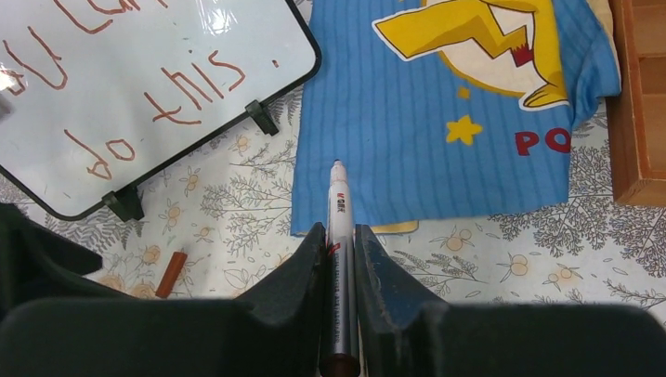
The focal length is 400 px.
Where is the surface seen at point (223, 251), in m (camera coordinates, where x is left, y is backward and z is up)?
(0.097, -0.359, -0.055)

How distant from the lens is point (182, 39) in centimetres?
33.0

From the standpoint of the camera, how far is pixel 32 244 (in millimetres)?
190

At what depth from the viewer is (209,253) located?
362 mm

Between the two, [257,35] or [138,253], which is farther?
[138,253]

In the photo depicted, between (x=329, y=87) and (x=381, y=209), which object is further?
(x=329, y=87)

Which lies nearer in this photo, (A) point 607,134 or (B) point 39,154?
(A) point 607,134

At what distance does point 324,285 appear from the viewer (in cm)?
10.9

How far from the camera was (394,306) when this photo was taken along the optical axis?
0.075m

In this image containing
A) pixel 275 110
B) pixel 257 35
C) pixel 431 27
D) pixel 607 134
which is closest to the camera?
pixel 607 134

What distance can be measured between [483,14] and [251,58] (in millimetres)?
210

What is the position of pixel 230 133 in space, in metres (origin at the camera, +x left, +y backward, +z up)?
(0.101, -0.402, 0.055)

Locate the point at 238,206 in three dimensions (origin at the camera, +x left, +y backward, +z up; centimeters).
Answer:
(8.6, -37.0, -1.6)

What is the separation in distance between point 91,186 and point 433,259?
12.44 inches

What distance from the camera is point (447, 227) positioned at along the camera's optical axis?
306 millimetres

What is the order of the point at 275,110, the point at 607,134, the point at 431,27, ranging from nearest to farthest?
the point at 607,134 → the point at 431,27 → the point at 275,110

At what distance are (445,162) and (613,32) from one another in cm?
15.4

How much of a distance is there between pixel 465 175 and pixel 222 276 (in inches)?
8.62

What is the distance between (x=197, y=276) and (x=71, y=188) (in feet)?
0.485

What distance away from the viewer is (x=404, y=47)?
0.364 metres

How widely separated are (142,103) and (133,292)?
171 mm

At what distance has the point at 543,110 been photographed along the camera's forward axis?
0.949 feet

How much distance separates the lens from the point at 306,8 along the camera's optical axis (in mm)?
432
